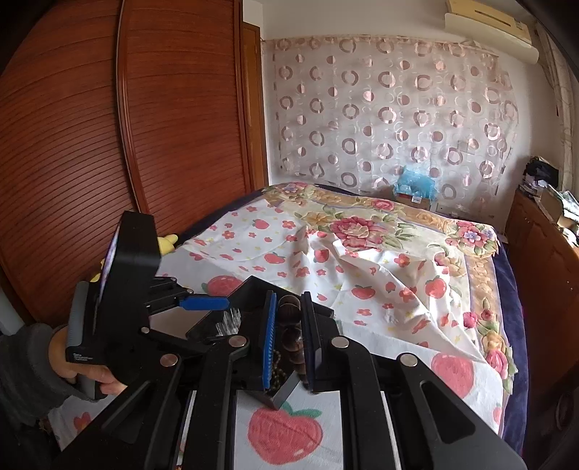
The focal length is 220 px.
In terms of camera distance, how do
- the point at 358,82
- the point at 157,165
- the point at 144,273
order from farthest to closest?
the point at 358,82, the point at 157,165, the point at 144,273

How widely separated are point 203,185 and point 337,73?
1509 mm

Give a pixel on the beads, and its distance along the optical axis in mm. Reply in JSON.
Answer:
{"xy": [291, 325], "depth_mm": 121}

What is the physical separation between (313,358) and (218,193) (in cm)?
121.4

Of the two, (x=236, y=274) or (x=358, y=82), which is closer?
(x=236, y=274)

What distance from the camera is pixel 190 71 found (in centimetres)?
73.8

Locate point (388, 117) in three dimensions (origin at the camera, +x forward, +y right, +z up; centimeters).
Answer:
(150.0, 82.6, 104.9)

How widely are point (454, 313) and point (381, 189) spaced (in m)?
1.550

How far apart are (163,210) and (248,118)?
29.05 inches

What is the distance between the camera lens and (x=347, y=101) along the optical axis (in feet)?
5.218

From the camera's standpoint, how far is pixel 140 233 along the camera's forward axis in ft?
0.388

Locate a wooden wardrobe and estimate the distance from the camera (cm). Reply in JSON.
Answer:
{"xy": [109, 145], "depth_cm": 59.2}

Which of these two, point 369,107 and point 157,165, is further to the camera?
point 369,107

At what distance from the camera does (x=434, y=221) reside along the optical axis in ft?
3.376

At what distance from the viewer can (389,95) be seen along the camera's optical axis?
54.65 inches

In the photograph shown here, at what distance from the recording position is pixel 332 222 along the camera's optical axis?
1.114 metres

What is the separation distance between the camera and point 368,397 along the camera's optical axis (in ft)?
0.164

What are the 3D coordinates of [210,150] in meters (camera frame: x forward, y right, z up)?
(1.036, -0.403, 0.483)

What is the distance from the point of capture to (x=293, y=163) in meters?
2.176
